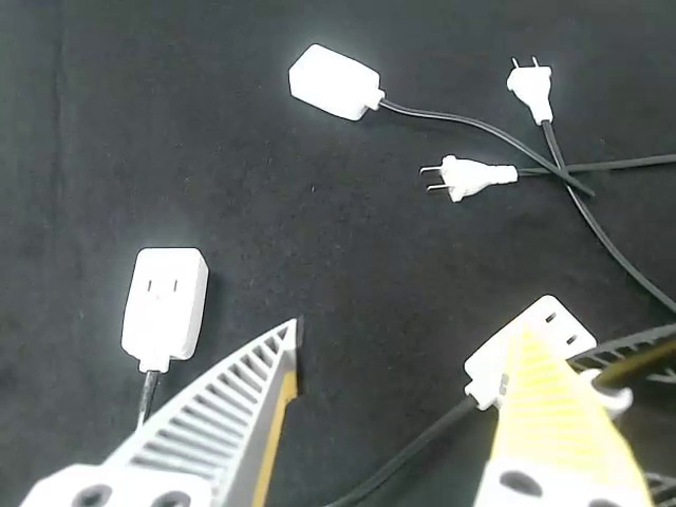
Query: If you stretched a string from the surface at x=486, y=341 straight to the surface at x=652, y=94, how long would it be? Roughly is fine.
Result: 20 cm
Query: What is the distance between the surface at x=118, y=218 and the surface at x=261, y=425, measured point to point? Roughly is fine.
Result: 20 cm
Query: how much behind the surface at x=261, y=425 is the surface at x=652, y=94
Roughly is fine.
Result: 21 cm
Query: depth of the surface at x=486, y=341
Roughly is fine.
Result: 23 cm
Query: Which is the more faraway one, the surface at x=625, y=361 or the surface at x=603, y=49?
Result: the surface at x=603, y=49
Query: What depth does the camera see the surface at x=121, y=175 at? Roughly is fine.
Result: 27 cm
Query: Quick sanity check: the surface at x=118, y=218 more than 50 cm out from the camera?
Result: no
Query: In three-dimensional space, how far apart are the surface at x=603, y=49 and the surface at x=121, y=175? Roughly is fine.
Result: 31 cm
